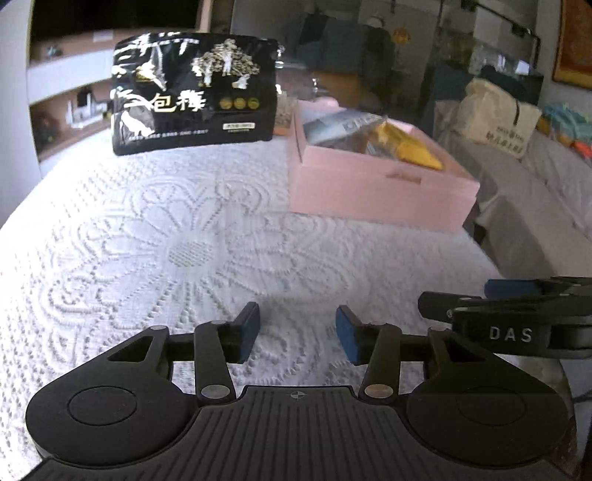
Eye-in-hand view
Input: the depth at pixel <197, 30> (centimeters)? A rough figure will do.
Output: The distance between the lens and pixel <197, 30> is 180 cm.
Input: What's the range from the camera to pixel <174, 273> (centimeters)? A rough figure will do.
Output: Looking through the camera, pixel <174, 273> is about 18 cm away.
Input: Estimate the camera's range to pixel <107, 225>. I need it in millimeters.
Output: The camera is separated from pixel <107, 225> by 205 mm.
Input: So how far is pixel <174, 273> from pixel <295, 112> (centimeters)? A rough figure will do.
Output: Measured point to point, pixel <174, 273> and pixel <295, 112> are 26 cm apart.
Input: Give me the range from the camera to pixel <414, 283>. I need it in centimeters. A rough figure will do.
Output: Pixel <414, 283> appears at a camera distance of 21 cm.
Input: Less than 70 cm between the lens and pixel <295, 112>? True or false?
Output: true
